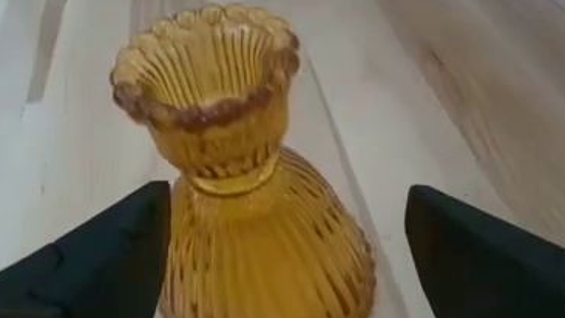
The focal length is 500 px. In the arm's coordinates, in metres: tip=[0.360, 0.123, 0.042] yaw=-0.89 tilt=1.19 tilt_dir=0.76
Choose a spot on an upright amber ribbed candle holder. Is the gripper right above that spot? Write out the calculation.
Upright amber ribbed candle holder: pixel (240, 209)
Going straight down, the gripper lands at: (305, 265)
Error right in the picture: about -0.014 m
Error up in the picture: about 0.009 m
Picture right, in the arm's axes = (cos(yaw), sin(yaw)) = (cos(-0.89), sin(-0.89)) = (0.629, -0.777)
Picture up, in the arm's axes = (-sin(yaw), cos(yaw)) = (0.777, 0.629)
Move = error right * picture right + error up * picture up = -0.014 * (0.629, -0.777) + 0.009 * (0.777, 0.629) = (-0.002, 0.017) m
New position = tip + move = (0.360, 0.123) + (-0.002, 0.017) = (0.358, 0.140) m
Length of the move = sqrt((-0.002)^2 + 0.017^2) = 0.017 m
Lined up (within 0.02 m)? 0.017 < 0.02, so yes
